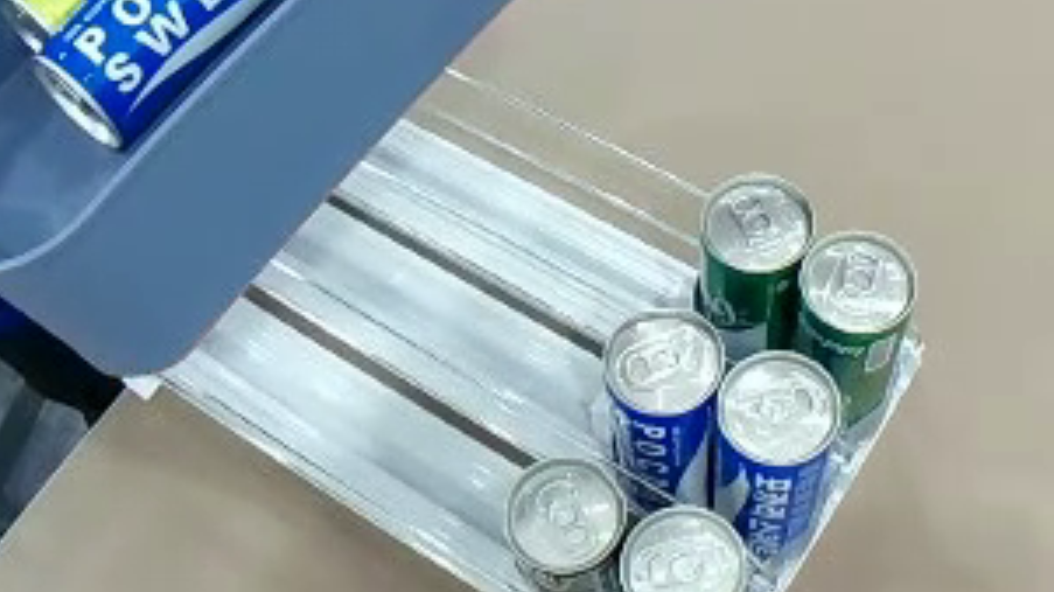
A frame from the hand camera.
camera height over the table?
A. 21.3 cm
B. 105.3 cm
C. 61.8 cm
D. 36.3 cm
C
